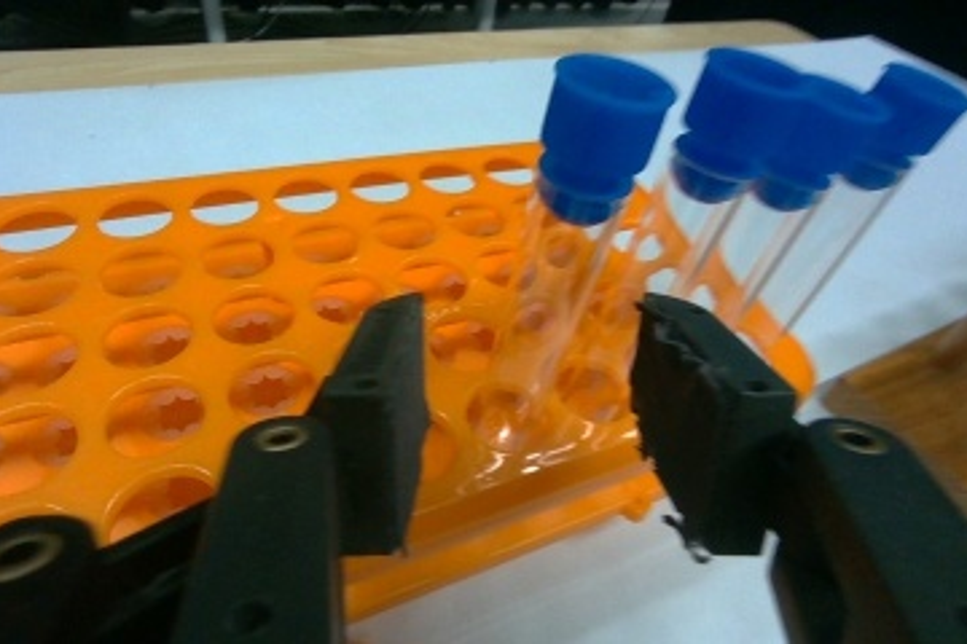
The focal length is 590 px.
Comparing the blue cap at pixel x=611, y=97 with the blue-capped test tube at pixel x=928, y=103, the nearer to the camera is the blue cap.
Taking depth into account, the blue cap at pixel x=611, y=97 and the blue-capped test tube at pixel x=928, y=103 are 0.07 metres apart.
